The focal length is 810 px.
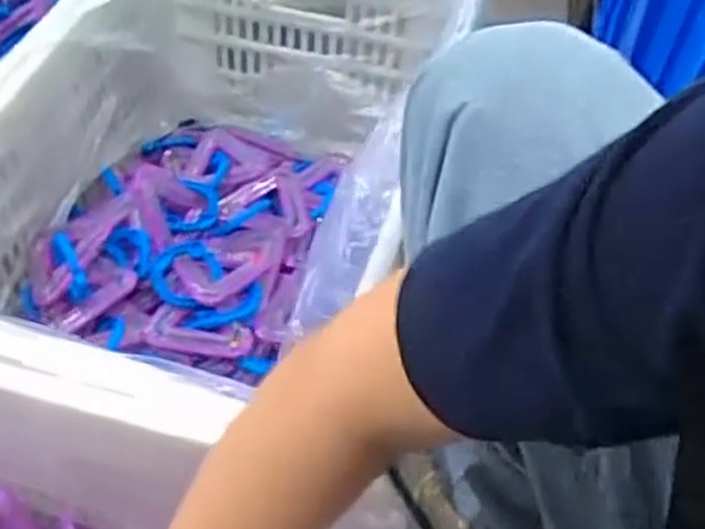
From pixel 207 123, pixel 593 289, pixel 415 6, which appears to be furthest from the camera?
pixel 207 123

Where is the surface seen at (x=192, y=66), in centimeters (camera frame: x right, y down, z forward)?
(-18.7, -23.0, 93.7)

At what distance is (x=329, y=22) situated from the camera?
2.852 feet

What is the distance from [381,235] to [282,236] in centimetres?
24.1

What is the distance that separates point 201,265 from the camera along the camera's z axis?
746 mm

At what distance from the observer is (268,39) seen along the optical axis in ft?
2.999

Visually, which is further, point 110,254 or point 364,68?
point 364,68

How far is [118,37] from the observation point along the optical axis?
810 mm

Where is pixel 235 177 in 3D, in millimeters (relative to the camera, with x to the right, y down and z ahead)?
(-120, -89, 827)

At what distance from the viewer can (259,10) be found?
34.98 inches

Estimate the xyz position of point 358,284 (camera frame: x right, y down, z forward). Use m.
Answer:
(0.004, 0.014, 0.563)

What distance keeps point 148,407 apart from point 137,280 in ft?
0.867

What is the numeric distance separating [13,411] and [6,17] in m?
0.458

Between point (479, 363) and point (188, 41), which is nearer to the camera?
point (479, 363)

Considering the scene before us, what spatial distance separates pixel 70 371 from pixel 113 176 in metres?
0.361

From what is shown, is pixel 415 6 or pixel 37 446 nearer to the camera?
pixel 37 446

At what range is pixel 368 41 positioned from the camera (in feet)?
2.880

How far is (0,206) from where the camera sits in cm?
68.2

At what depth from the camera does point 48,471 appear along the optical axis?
569 millimetres

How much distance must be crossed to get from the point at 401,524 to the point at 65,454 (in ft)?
0.797

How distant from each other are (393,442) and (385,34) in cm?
60.2

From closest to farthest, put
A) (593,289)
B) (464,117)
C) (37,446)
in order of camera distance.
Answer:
(593,289) → (464,117) → (37,446)

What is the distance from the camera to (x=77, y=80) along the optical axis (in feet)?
2.493
